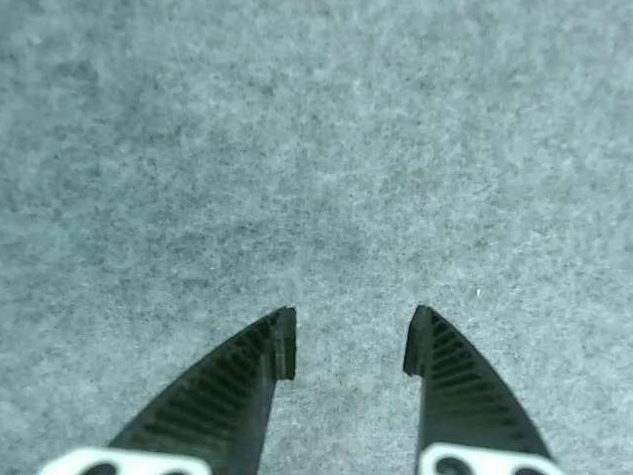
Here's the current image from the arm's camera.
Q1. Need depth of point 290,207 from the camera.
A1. 14.2 cm

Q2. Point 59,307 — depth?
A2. 14.9 cm

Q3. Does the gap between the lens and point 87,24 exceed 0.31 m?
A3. no

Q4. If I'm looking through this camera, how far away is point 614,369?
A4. 14.9 cm

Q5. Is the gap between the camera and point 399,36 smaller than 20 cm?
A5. yes

